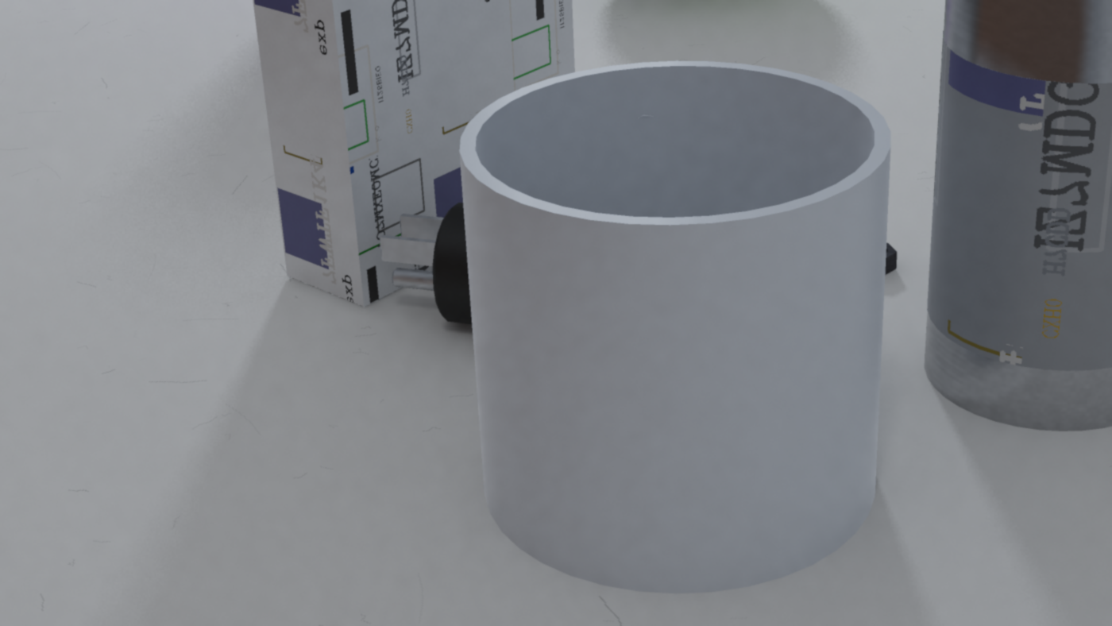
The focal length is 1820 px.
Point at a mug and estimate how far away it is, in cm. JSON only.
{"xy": [681, 330], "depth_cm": 32.0}
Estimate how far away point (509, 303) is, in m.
0.34
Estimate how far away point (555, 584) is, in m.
0.35
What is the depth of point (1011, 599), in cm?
34.0
